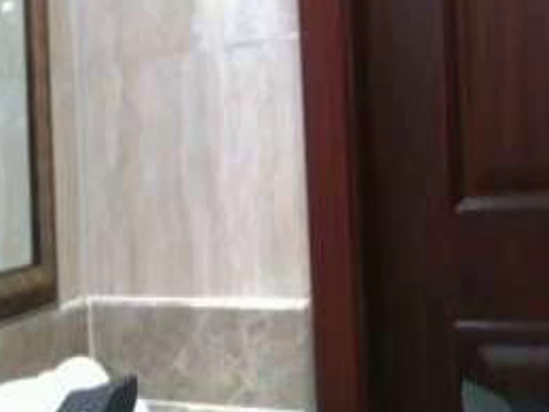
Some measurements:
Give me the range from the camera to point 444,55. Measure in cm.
101.2 cm
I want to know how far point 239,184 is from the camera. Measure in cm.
103.0 cm
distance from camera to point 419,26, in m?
1.022 m
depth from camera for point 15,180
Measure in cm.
116.0 cm
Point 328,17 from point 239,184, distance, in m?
0.229 m
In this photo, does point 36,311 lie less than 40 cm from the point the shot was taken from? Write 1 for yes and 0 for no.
0
